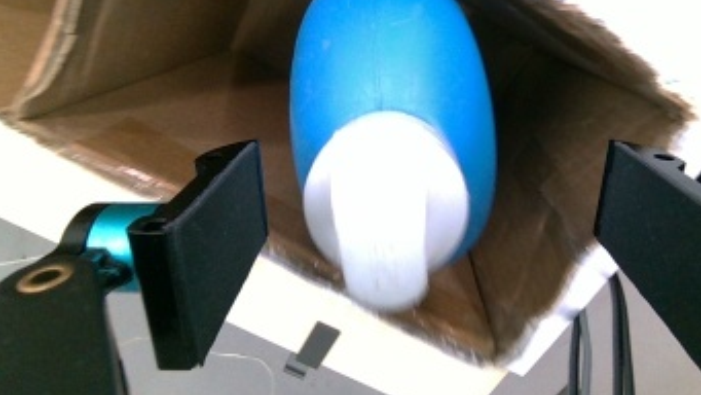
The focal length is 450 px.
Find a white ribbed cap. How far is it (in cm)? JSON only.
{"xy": [385, 186], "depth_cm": 7.5}
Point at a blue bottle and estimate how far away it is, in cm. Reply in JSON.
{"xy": [391, 105], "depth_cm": 9.5}
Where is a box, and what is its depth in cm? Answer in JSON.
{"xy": [124, 52], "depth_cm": 14.0}
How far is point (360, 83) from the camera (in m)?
0.098
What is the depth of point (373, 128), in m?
0.082
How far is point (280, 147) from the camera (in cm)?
18.4
